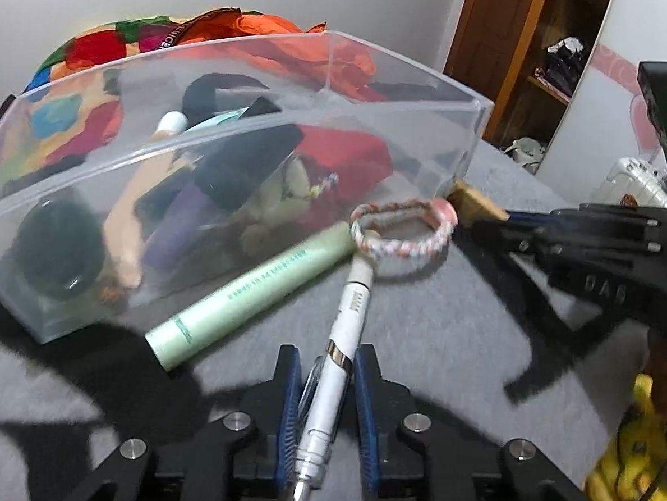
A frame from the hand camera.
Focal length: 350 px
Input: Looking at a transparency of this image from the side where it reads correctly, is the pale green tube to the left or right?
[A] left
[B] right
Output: [A] left
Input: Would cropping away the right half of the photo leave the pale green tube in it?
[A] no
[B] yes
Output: [B] yes
